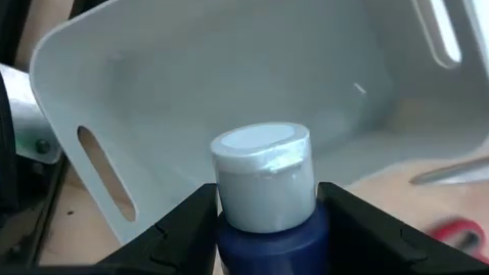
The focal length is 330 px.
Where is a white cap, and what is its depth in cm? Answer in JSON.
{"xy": [260, 151], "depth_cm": 7.7}
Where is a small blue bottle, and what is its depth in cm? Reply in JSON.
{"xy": [273, 247], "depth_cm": 7.8}
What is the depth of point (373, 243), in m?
0.07
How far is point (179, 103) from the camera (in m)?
0.23
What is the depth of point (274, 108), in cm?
23.2
